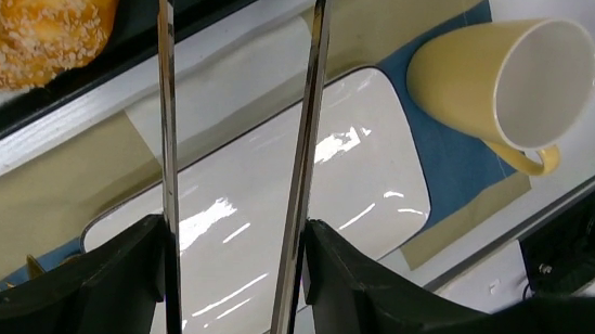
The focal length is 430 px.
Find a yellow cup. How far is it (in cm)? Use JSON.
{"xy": [512, 84], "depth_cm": 31.4}
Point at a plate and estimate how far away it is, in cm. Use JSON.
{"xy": [370, 192], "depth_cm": 34.1}
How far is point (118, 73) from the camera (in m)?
0.263
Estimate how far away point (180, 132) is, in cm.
29.6
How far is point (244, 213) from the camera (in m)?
0.318
